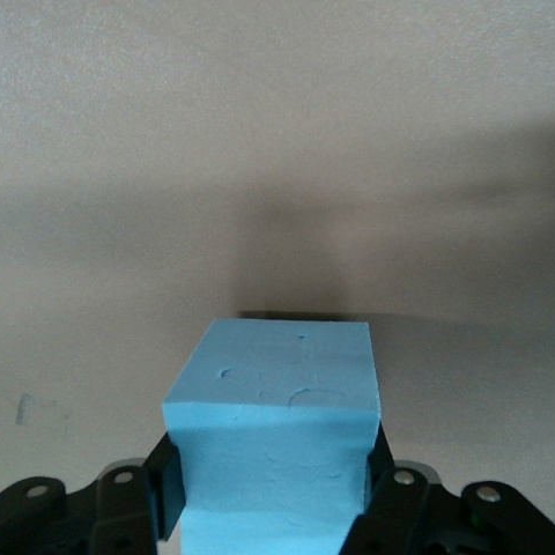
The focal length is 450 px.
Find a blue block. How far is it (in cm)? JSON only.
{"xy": [272, 411], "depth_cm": 12.2}
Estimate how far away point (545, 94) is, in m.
0.153
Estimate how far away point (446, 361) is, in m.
0.193
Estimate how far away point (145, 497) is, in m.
0.104
